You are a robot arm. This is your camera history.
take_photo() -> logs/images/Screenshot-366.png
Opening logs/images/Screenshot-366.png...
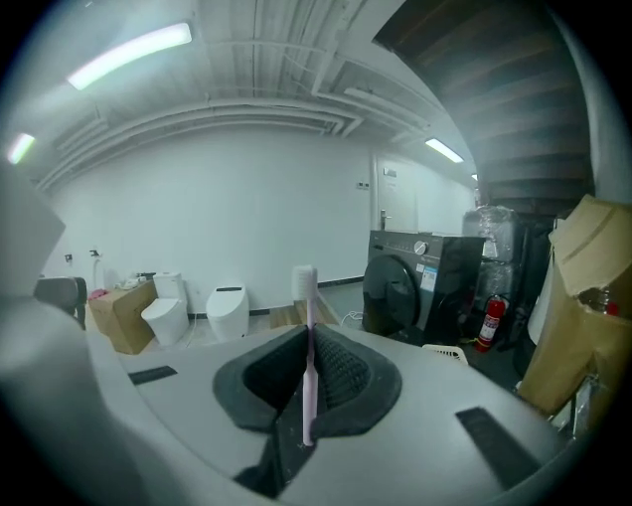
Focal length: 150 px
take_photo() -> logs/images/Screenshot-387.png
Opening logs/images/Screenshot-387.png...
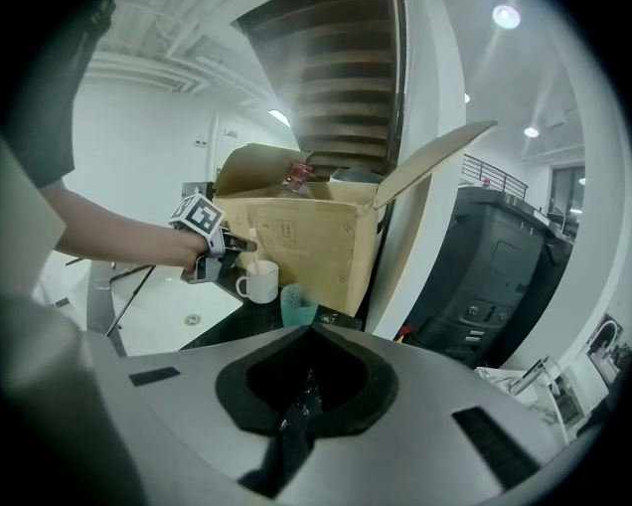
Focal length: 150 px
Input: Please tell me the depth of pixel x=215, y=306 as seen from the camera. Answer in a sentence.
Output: The depth is 0.35 m.
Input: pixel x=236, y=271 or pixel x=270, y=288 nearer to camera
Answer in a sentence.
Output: It looks like pixel x=270, y=288 is nearer.
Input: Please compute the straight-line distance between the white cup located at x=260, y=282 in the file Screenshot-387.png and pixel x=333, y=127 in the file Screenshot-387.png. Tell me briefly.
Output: Around 2.03 m.
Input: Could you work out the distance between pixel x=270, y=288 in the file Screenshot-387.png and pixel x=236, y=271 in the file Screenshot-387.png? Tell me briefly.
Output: About 0.20 m.
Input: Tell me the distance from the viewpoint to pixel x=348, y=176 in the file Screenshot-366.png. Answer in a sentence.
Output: It's 1.97 m away.
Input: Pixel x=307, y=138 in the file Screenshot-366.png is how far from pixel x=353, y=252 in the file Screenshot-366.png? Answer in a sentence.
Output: My estimate is 1.72 m.
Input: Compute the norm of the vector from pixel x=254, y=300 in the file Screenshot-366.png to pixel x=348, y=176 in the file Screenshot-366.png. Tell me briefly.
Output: Approximately 2.14 m.
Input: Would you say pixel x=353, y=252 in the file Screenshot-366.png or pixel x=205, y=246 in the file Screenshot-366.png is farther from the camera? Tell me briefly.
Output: Pixel x=353, y=252 in the file Screenshot-366.png, I'd say.
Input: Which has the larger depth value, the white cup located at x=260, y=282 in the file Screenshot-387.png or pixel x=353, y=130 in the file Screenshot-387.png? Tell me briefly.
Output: Farther: pixel x=353, y=130 in the file Screenshot-387.png
